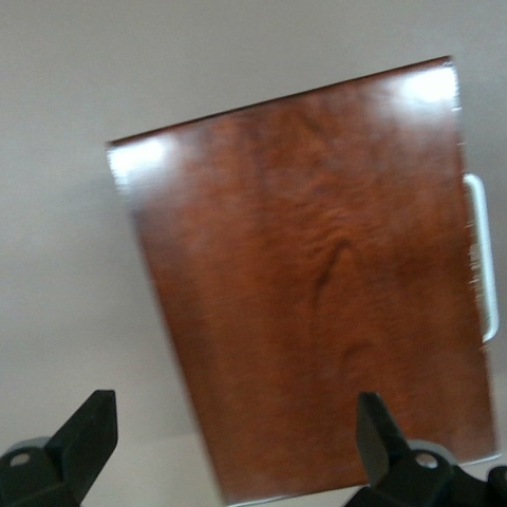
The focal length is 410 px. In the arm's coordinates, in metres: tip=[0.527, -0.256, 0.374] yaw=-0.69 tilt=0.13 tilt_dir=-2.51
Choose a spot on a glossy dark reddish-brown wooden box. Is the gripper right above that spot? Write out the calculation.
Glossy dark reddish-brown wooden box: at (302, 219)
Going straight down, the gripper lands at: (255, 290)
Offset right in the image ≈ 0.038 m
Offset up in the image ≈ 0.057 m
Image right, in the arm's axes = (cos(yaw), sin(yaw)) = (cos(-0.69), sin(-0.69)) = (0.771, -0.637)
Image up, in the arm's axes = (-sin(yaw), cos(yaw)) = (0.637, 0.771)
Move = offset right × image right + offset up × image up = 0.038 × (0.771, -0.637) + 0.057 × (0.637, 0.771) = (0.066, 0.020) m
Goal = tip + move = (0.527, -0.256) + (0.066, 0.020) = (0.593, -0.236) m
Length of the move = √(0.066² + 0.020²) = 0.069 m
Lined up (within 0.02 m)? 0.069 ≥ 0.02, so no
